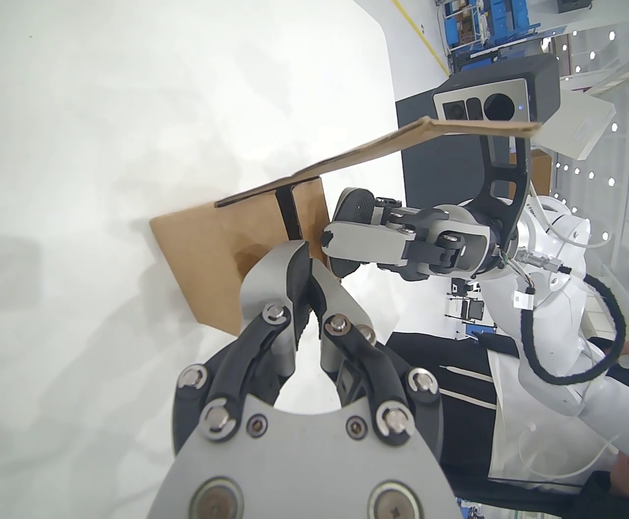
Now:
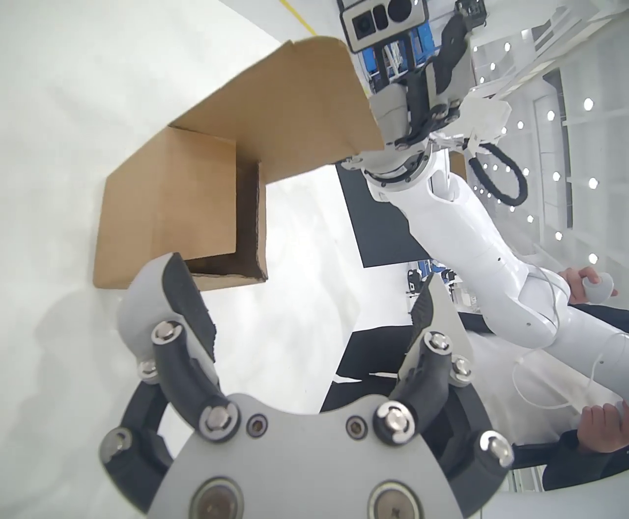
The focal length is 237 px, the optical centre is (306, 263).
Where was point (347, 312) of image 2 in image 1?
[388, 319]
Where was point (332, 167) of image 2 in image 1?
[398, 155]
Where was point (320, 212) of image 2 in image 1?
hidden
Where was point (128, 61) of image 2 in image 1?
[186, 24]
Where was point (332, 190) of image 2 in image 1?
[394, 183]
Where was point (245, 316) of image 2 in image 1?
hidden
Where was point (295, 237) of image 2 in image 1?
hidden
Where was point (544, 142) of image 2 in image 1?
out of view
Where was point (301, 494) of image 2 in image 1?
on the gripper
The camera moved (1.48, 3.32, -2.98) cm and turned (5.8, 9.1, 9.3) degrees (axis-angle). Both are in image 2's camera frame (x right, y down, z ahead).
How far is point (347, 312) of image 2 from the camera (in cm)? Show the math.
Same point in image 1: (388, 319)
Lens distortion: small
Without the rotation = (388, 319) rotated by (-5.8, -9.1, -9.3) degrees = (359, 331)
Parallax in y = 331 - 312 = 19 px
Pixels from centre = 331 - 263 = 68 px
Depth = (focal length * move down - pixels from centre * move ahead) / parallax = (237 * 3.32 - 68 * (-2.98)) / 19 = (786.84 - (-202.64)) / 19 = 989.48 / 19 = 52.1 cm
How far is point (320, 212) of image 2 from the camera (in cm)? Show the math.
Same point in image 1: hidden, so can't triangulate
Depth by eye ~ 47.0 cm
